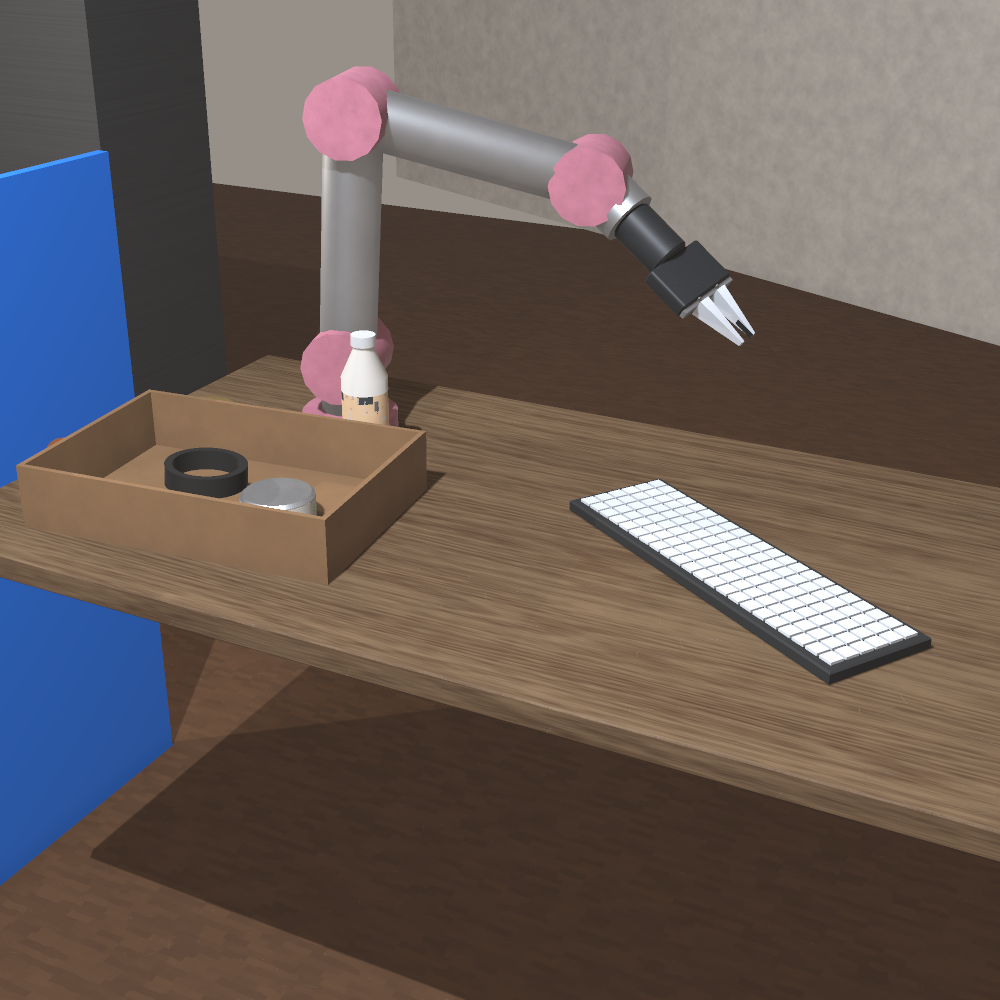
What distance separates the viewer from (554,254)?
5774mm

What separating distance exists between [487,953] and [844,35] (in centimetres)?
382.4

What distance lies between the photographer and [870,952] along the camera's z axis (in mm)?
2099

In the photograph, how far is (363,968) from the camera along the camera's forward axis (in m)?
2.06

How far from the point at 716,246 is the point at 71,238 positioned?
3.88 meters

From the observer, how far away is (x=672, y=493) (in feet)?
5.32

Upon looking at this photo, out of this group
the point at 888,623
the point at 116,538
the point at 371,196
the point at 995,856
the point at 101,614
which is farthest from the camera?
the point at 101,614

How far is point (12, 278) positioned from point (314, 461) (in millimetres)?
615

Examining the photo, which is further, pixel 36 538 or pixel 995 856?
pixel 36 538

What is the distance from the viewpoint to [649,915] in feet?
7.12

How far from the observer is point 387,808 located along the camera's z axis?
2.41m

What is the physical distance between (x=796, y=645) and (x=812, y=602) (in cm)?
8.5

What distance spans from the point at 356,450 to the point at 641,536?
0.38 m

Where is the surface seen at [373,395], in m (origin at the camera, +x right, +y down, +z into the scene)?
(-0.151, -0.125, 1.662)

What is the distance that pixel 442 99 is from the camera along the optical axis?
6697 millimetres

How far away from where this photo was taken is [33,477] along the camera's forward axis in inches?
60.37

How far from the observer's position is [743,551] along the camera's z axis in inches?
58.58

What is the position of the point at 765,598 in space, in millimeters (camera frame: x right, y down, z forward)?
(266, 99, 1394)

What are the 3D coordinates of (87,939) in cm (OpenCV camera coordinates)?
(-62.5, 66.6, 211.1)

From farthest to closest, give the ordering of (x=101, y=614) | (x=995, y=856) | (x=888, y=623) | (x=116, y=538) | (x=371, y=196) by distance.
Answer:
(x=101, y=614)
(x=371, y=196)
(x=116, y=538)
(x=888, y=623)
(x=995, y=856)

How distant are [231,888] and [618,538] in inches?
41.42

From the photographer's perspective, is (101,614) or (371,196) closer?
(371,196)
